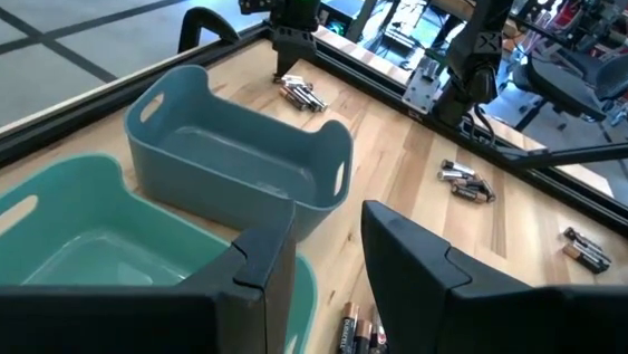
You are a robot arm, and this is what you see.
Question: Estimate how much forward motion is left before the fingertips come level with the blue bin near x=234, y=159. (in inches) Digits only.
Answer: 11.8

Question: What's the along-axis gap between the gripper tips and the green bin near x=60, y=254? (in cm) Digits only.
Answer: 14.0

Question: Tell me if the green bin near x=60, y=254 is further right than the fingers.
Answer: Nope.

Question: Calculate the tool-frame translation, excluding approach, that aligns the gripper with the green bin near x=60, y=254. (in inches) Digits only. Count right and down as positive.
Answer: (-7.7, 4.4)

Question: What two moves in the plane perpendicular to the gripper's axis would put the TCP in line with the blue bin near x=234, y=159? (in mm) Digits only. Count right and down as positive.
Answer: (-85, 92)

